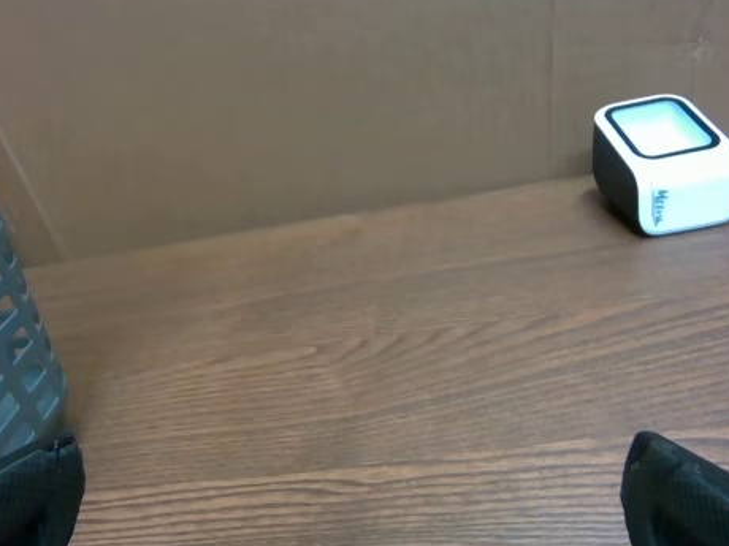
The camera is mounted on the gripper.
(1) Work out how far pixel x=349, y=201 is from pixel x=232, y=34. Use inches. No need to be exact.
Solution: around 9 inches
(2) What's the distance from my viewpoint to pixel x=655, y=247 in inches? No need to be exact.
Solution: around 18 inches
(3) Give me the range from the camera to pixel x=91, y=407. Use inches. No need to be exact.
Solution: around 15 inches
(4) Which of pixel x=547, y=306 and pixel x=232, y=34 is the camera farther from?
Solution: pixel x=232, y=34
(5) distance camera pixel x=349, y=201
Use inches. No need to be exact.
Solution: around 25 inches
